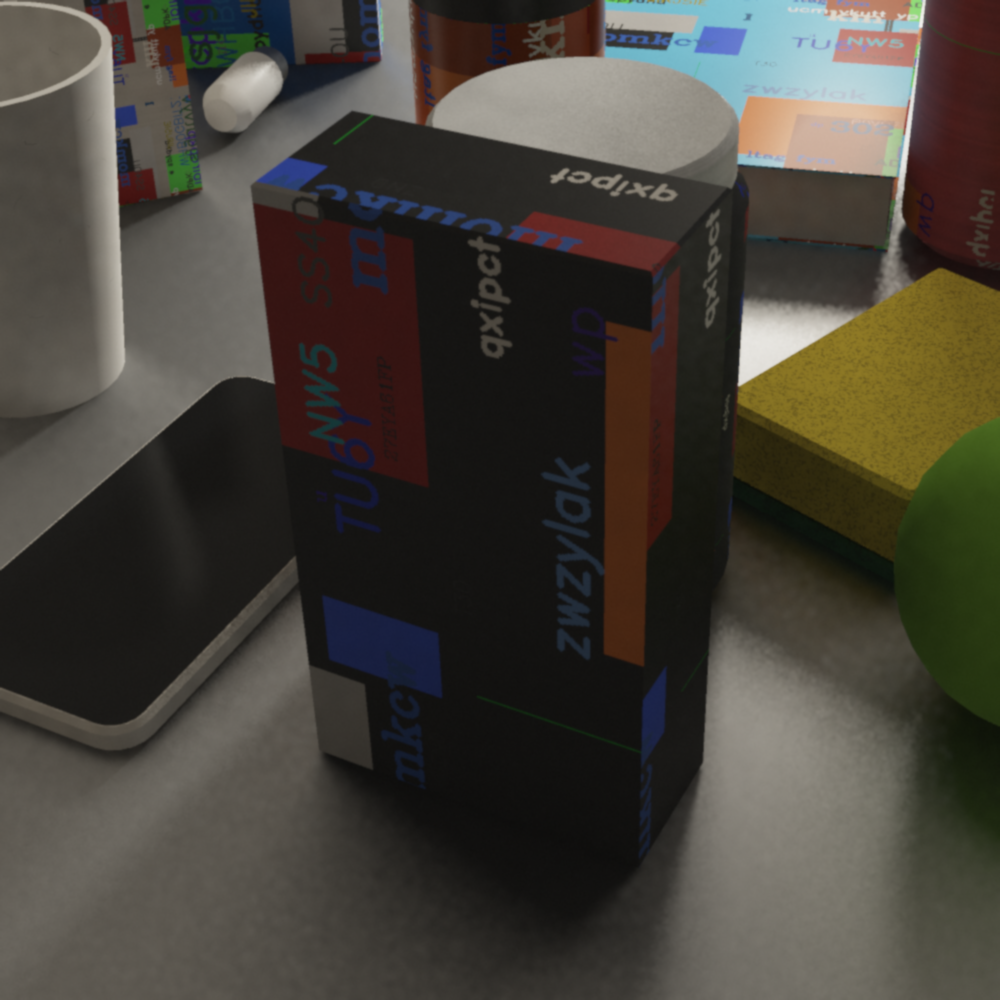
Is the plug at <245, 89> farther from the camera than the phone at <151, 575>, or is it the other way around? My answer is the plug.
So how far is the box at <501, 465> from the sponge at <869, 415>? 17.5 cm or so.
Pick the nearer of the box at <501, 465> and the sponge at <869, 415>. The box, by the look of it.
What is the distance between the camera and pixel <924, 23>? About 61.3 cm.
